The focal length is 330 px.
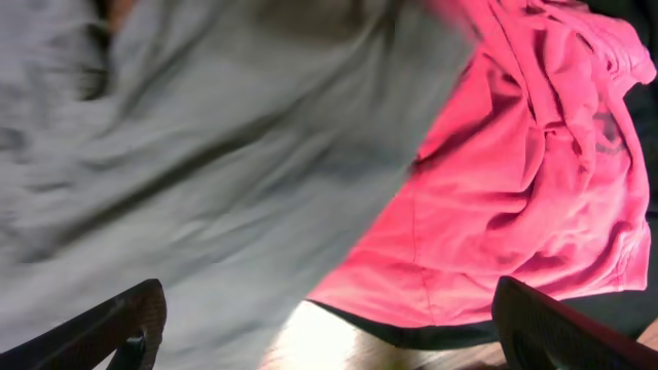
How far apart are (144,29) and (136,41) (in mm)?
11

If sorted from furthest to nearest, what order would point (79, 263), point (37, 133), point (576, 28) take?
point (79, 263) → point (37, 133) → point (576, 28)

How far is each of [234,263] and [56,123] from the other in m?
0.184

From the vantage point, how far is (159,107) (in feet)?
0.864

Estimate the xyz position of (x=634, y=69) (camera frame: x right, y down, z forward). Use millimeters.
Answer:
(230, -85, 247)

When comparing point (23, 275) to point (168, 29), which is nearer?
point (168, 29)

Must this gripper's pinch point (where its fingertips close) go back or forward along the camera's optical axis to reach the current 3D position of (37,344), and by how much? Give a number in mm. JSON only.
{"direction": "back", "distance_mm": 35}

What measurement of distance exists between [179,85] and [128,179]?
0.092m

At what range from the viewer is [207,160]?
27.4cm

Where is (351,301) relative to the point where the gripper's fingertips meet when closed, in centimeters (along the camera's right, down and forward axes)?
(2.3, 7.3, 21.1)

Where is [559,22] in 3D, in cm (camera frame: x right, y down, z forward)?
(16.6, -11.5, 23.5)

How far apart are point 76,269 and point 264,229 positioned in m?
0.180

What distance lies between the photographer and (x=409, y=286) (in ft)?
0.960

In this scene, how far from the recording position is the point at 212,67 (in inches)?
10.06

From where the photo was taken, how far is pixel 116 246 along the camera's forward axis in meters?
0.294

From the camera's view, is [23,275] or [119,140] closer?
[119,140]

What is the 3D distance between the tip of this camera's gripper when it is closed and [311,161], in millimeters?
184

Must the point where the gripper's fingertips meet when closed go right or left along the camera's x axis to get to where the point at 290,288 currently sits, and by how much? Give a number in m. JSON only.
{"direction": "left", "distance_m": 0.032}

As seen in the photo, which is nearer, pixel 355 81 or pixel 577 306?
pixel 355 81

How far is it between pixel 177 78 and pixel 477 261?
292 millimetres

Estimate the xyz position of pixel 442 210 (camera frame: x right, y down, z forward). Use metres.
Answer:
(0.093, 0.021, 0.265)

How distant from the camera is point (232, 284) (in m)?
0.297

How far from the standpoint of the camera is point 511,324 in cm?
8.7

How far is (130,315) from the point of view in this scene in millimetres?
79

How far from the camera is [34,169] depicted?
277mm

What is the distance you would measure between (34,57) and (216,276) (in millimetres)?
227

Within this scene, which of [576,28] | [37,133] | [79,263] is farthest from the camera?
[79,263]
